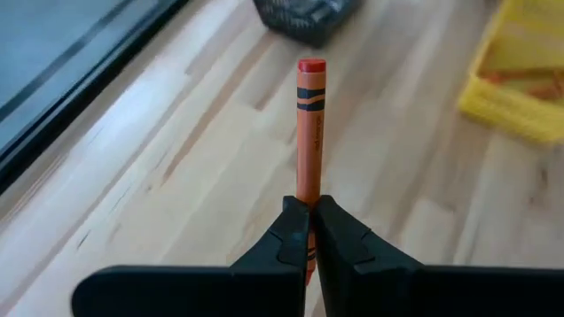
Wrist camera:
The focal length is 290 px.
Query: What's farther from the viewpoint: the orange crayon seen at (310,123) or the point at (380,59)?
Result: the point at (380,59)
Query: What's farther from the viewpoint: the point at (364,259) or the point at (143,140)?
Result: the point at (143,140)
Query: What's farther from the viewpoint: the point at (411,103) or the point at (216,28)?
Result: the point at (216,28)
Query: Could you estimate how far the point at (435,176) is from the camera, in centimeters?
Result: 27.2 cm
